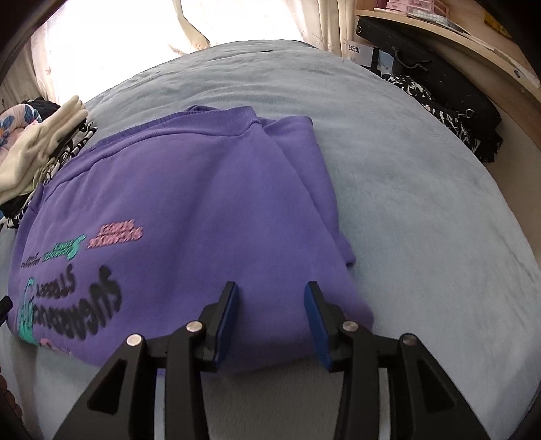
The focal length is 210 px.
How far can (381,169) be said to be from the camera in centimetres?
19.4

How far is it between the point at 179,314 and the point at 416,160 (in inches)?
11.48

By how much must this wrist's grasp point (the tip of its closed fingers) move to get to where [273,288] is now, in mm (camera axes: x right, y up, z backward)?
(0, 6, 14)

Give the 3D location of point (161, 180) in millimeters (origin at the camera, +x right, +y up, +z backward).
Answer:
(-84, 40, -138)

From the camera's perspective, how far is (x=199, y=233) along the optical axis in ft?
0.434

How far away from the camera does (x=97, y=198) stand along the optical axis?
0.133 m

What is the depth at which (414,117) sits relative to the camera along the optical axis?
10.31 inches

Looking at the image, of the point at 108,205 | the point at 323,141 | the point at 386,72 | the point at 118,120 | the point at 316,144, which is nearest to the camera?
the point at 108,205

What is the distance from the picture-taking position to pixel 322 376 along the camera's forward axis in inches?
3.98

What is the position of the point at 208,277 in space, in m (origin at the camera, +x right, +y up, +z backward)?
(-0.038, -0.026, -0.120)

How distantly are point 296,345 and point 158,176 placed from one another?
0.153m

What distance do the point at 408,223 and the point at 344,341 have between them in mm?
138

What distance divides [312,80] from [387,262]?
392 mm

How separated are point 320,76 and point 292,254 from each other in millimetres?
427

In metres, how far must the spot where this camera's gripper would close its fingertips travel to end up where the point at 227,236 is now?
0.046

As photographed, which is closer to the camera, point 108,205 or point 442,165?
point 108,205

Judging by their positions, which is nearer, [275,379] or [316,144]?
[275,379]

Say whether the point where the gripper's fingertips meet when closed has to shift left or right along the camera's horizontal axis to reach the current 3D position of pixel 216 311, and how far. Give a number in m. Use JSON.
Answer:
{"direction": "left", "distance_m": 0.026}

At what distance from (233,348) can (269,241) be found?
0.068 metres

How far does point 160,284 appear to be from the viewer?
0.110 m

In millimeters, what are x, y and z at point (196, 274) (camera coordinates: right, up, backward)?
(-46, -25, -119)

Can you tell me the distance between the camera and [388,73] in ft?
1.951

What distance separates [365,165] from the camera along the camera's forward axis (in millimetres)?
197

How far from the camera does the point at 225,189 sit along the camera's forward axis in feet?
0.503

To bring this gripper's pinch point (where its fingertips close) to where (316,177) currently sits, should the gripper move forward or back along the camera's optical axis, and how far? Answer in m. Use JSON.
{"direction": "forward", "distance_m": 0.034}

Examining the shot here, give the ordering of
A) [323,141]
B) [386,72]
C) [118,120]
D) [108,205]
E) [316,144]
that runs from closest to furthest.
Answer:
[108,205], [316,144], [323,141], [118,120], [386,72]
